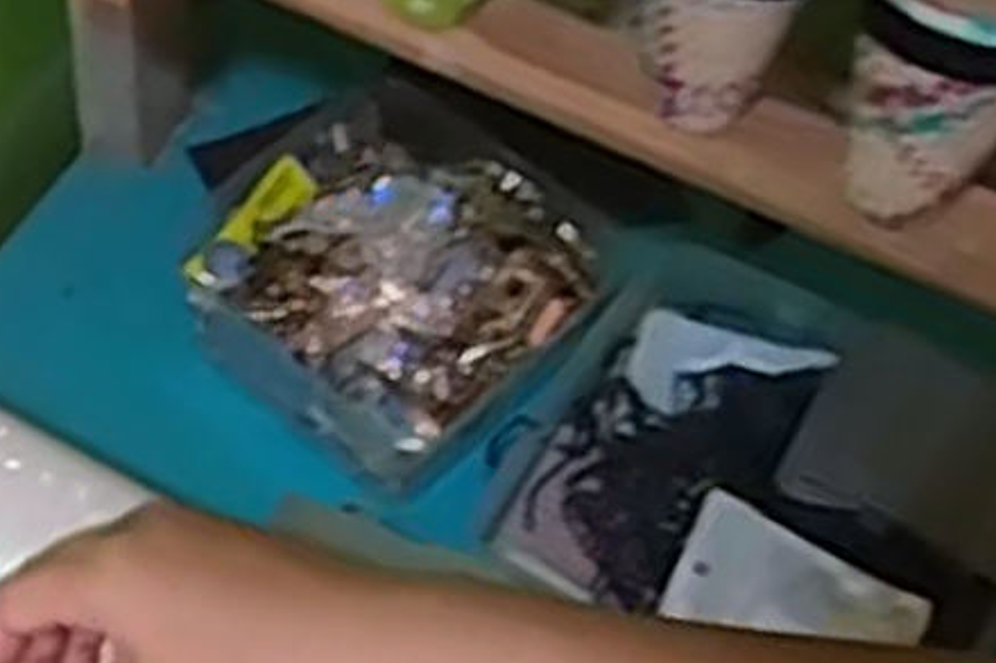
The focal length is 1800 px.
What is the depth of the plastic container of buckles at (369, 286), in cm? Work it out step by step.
Endpoints: (195, 143), (525, 389)
Physical size ≈ 18.6 cm
Size in pixels = √((525 − 195)² + (389 − 143)²) = 412 px
Distance = focal length × physical size ÷ size in pixels = 1800 × 18.6 ÷ 412 = 81.3 cm
